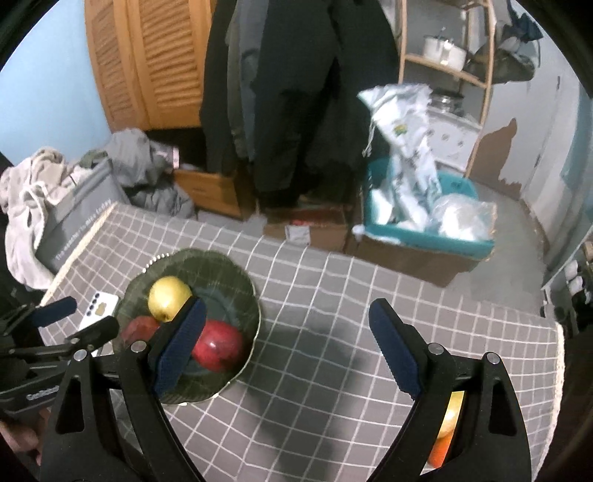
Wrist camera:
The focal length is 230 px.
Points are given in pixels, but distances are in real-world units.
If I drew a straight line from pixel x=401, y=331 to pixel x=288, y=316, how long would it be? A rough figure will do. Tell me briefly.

Looks like 0.24 m.

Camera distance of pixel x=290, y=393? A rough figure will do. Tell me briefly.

Around 0.23 m.

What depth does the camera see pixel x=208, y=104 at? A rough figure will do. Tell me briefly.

0.52 m from the camera.

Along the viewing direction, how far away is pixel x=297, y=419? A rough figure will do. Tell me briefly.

About 0.21 m from the camera.

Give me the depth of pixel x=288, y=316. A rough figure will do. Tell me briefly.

Looks like 0.30 m.

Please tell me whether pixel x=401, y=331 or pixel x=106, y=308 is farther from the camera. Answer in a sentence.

The farther one is pixel x=106, y=308.

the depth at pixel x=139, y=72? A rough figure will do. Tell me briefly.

Close to 0.54 m.

